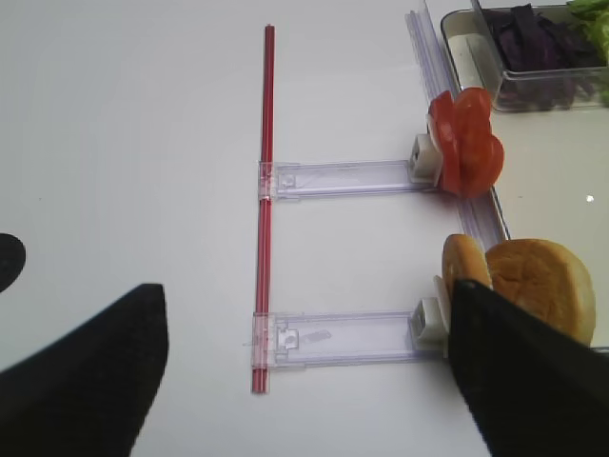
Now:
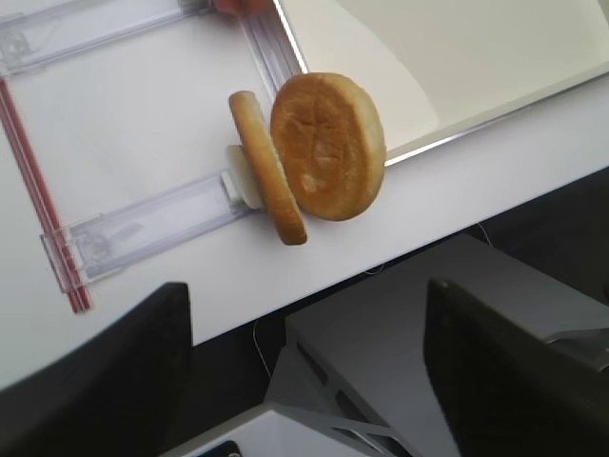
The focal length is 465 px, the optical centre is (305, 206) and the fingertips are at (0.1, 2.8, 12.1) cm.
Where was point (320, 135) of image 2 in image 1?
[524, 291]
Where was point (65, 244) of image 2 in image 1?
[267, 327]
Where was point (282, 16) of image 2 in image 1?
[496, 201]
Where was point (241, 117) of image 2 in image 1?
[462, 246]
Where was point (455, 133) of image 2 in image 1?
out of view
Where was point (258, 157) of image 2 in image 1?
[473, 277]
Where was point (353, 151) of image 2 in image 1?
[560, 308]
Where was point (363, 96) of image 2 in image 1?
[576, 260]
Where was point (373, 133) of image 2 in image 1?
[584, 293]
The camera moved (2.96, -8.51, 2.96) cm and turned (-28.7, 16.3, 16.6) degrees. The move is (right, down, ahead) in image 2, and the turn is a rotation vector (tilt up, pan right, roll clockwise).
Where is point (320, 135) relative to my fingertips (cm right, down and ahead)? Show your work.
Match in image 1: (524, 291)
Lens distortion: small
With the camera's turn undone = (524, 291) rotated by (28.7, -16.3, -16.6) degrees = (366, 9)
Disparity in y = 9 − 135 = -126 px
Pixels from centre = 9 − 206 = -197 px
Depth = (focal length × move down − pixels from centre × move ahead) ÷ disparity = (465 × (-8.51) − (-197) × 2.96) ÷ (-126) = (-3957.15 − (-583.12)) ÷ (-126) = -3374.03 ÷ (-126) = 26.8 cm
Right of the camera = (x − centre x) × depth ÷ focal length = (320 − 305) × 26.8 ÷ 465 = 0.9 cm
Down from the camera = (y − centre y) × depth ÷ focal length = (135 − 206) × 26.8 ÷ 465 = -4.1 cm
From the fingertips = (right, down, depth) − fingertips = (0.9, -4.1, 26.8) − (0.1, 2.8, 12.1) = (0.8, -6.9, 14.7) cm
Is that point where the fingertips would close? no
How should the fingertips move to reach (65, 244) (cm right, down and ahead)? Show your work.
Match in image 1: (267, 327)
Lens distortion: small
With the camera's turn undone = (267, 327) rotated by (28.7, -16.3, -16.6) degrees = (131, 118)
Disparity in y = 118 − 244 = -126 px
Pixels from centre = 118 − 206 = -88 px
Depth = (focal length × move down − pixels from centre × move ahead) ÷ disparity = (465 × (-8.51) − (-88) × 2.96) ÷ (-126) = (-3957.15 − (-260.48)) ÷ (-126) = -3696.67 ÷ (-126) = 29.3 cm
Right of the camera = (x − centre x) × depth ÷ focal length = (65 − 305) × 29.3 ÷ 465 = -15.1 cm
Down from the camera = (y − centre y) × depth ÷ focal length = (244 − 206) × 29.3 ÷ 465 = 2.4 cm
From the fingertips = (right, down, depth) − fingertips = (-15.1, 2.4, 29.3) − (0.1, 2.8, 12.1) = (-15.2, -0.4, 17.2) cm
Is that point where the fingertips would close? no
